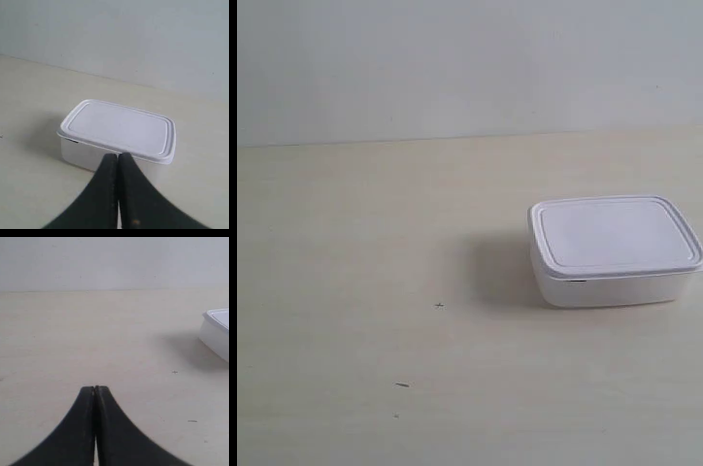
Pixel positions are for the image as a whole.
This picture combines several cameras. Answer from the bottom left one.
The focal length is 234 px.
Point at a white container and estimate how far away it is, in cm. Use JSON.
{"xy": [226, 335], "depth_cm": 45.5}
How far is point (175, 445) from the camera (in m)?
0.303
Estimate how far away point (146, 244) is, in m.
0.669
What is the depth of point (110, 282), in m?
0.708
